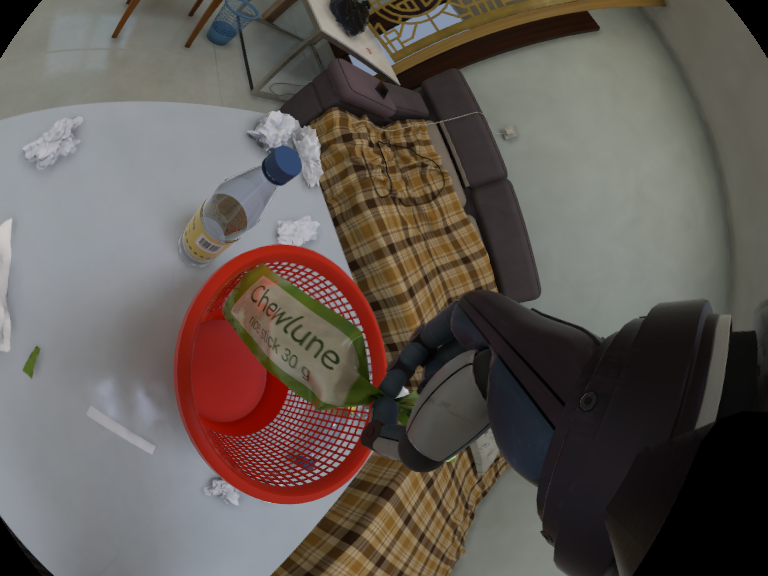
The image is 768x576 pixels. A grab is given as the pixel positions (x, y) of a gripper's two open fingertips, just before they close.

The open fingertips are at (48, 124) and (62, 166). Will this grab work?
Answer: Yes

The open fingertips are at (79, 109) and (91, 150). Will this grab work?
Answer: No

